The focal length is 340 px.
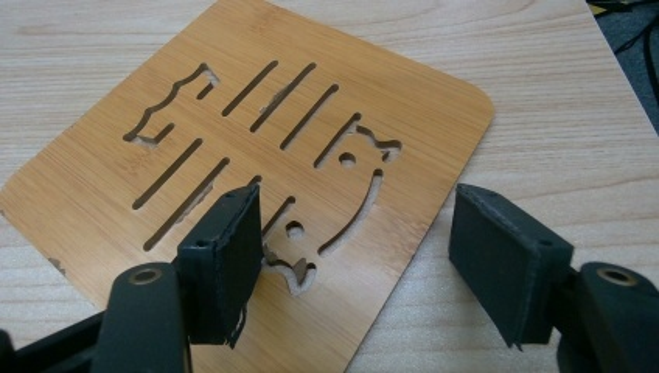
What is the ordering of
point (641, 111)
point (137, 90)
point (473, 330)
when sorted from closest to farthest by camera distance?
point (473, 330) → point (641, 111) → point (137, 90)

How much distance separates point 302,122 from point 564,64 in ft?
0.36

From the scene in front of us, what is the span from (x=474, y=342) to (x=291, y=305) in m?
0.05

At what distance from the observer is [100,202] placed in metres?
0.12

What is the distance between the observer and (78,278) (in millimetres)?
111

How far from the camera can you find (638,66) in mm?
867

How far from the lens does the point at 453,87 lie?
13.4 centimetres

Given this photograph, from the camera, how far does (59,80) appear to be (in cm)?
15.5

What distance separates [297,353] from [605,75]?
0.507 ft

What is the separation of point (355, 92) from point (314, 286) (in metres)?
0.08

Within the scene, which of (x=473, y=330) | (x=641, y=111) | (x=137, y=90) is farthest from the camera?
(x=137, y=90)

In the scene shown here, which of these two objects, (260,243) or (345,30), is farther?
(345,30)

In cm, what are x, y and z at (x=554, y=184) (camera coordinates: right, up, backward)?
(7.7, 0.1, -11.4)

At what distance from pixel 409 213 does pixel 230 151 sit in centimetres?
7.0

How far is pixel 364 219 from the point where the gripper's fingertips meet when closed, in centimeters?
0.6

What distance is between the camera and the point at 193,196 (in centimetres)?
12.2

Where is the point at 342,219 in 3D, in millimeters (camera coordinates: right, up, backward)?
(5, -11, -114)

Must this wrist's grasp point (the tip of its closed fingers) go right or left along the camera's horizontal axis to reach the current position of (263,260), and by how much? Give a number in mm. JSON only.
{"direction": "left", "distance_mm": 30}

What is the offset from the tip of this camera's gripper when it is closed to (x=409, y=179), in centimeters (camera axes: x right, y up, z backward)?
(2.0, 0.9, -0.6)

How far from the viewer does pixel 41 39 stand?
170 millimetres

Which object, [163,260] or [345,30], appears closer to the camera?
[163,260]

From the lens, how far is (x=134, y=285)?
61 millimetres

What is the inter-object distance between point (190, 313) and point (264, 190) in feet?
0.20

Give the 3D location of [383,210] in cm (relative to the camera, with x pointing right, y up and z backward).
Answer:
(1.9, -0.8, -11.4)

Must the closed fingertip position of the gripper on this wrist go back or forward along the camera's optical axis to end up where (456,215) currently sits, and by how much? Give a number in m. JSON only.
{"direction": "back", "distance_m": 0.024}

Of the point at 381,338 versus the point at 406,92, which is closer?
the point at 381,338

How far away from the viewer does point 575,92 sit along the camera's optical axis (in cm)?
13.0
